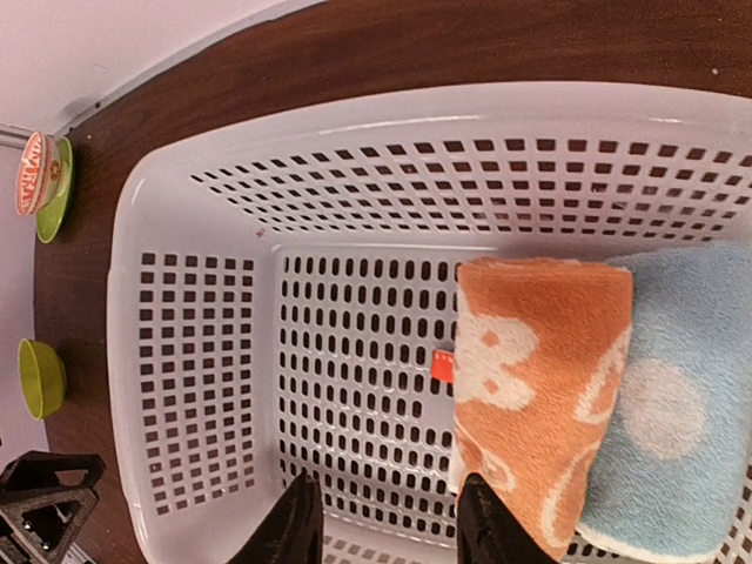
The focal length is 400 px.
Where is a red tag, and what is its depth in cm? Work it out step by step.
Pixel: (442, 369)
Opposite edges: (442, 350), (442, 381)
Apparent size = 381 − 350 = 31 px
Real size ≈ 1.8 cm
Depth = focal length × real size / apparent size = 400 × 1.8 / 31 = 23.2 cm
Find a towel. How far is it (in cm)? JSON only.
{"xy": [544, 326], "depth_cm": 12.8}
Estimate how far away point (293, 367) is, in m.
0.26
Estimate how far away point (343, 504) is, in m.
0.25
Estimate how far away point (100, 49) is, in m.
0.31
